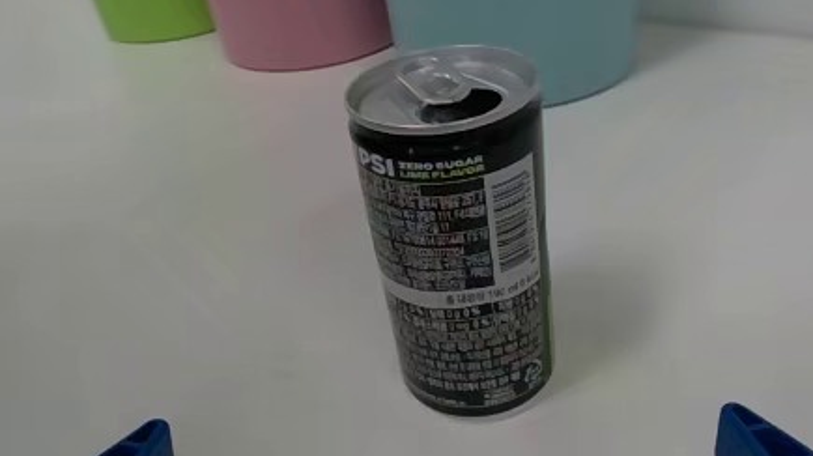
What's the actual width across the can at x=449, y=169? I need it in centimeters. I'd say 4.7 cm.
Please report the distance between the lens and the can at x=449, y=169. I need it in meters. About 0.182 m from the camera.
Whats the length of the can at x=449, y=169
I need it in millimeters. close to 112 mm
